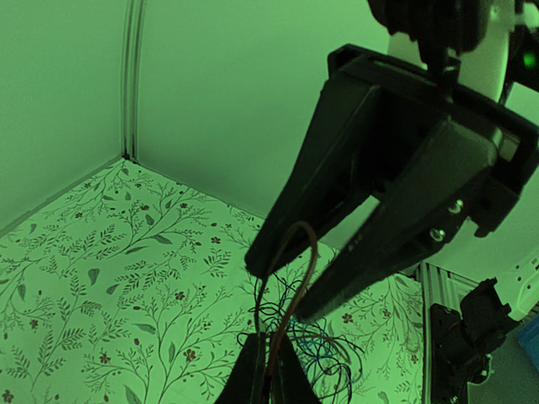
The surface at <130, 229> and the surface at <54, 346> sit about 0.24 metres from each other.
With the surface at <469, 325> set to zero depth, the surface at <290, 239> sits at -0.20 metres.
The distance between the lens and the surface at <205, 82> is 0.52 metres.
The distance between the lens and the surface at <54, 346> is 0.25 metres.
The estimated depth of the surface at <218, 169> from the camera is 0.61 metres.
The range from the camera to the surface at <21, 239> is 0.36 metres.
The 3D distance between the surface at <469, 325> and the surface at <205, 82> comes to 0.60 metres.
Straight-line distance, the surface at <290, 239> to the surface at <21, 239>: 0.50 metres.
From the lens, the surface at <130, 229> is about 0.45 metres away.
